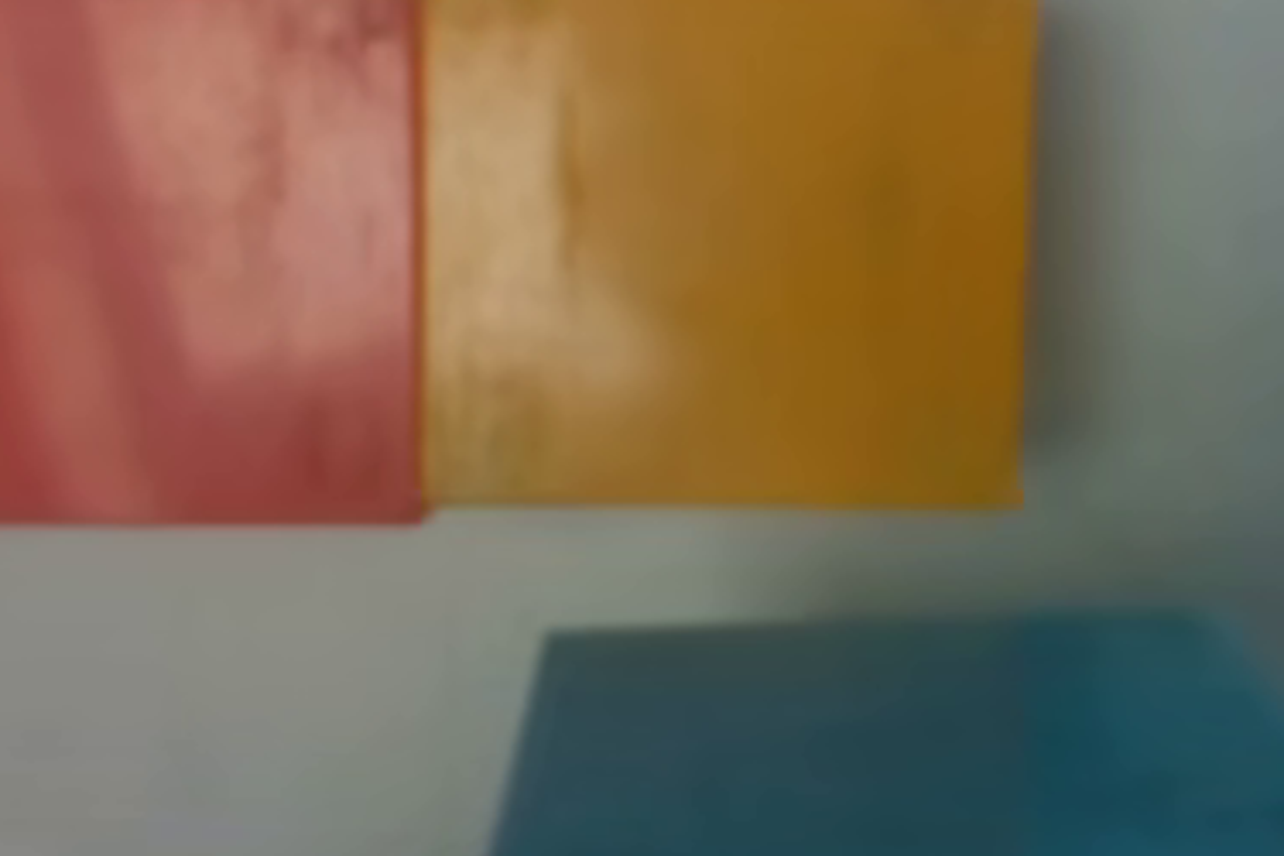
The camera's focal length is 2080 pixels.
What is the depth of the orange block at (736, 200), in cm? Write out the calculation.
Real size ~ 4.1 cm
Opposite edges: (427, 196), (1026, 204)
Apparent size = sqrt((1026 - 427)**2 + (204 - 196)**2) = 599 px
Distance = focal length * real size / apparent size = 2080 * 4.1 / 599 = 14.2 cm
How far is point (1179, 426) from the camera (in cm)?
18.0
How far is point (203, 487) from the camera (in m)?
0.145
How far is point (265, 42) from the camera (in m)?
0.142
